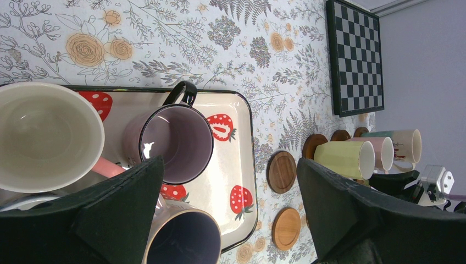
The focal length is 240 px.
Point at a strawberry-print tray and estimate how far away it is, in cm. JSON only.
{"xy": [220, 192], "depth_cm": 40.2}
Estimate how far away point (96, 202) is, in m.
0.076
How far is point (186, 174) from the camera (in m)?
0.284
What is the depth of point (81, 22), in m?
0.279
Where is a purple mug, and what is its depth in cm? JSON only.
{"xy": [168, 132], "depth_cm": 33.9}
